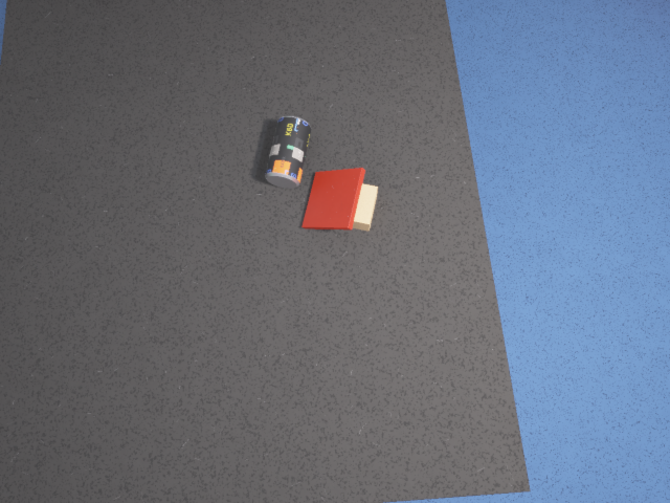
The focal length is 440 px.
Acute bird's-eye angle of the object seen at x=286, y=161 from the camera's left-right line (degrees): 79
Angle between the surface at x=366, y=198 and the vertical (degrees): 90
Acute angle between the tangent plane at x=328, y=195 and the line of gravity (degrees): 56
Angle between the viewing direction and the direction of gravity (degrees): 14
